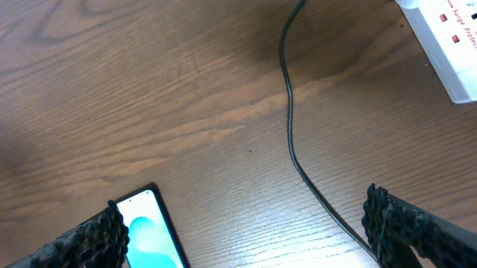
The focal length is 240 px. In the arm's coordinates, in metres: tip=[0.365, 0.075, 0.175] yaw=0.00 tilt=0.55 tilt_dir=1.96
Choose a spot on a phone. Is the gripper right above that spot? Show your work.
Phone: pixel (154, 248)
Going straight down, the gripper lands at: (274, 176)
Offset right in the image ≈ -0.148 m
Offset up in the image ≈ -0.093 m
Image right, in the arm's axes = (cos(yaw), sin(yaw)) = (cos(0.00), sin(0.00)) = (1.000, 0.000)
Image up, in the arm's axes = (-sin(yaw), cos(yaw)) = (0.000, 1.000)
Move = offset right * image right + offset up * image up = -0.148 * (1.000, 0.000) + (-0.093) * (0.000, 1.000) = (-0.148, -0.093) m
Target = tip + move = (0.365, 0.075) + (-0.148, -0.093) = (0.217, -0.018) m
Distance to move = sqrt((-0.148)^2 + (-0.093)^2) = 0.175 m
Lined up (within 0.02 m)? 0.175 >= 0.02, so no
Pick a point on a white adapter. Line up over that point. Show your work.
White adapter: pixel (443, 18)
Going straight down, the gripper lands at: (274, 176)
Offset right in the image ≈ 0.156 m
Offset up in the image ≈ 0.150 m
Image right, in the arm's axes = (cos(yaw), sin(yaw)) = (cos(0.00), sin(0.00)) = (1.000, 0.000)
Image up, in the arm's axes = (-sin(yaw), cos(yaw)) = (0.000, 1.000)
Move = offset right * image right + offset up * image up = 0.156 * (1.000, 0.000) + 0.150 * (0.000, 1.000) = (0.156, 0.150) m
Target = tip + move = (0.365, 0.075) + (0.156, 0.150) = (0.521, 0.225) m
Distance to move = sqrt(0.156^2 + 0.150^2) = 0.216 m
Lined up before the move (within 0.02 m)? 0.216 >= 0.02, so no
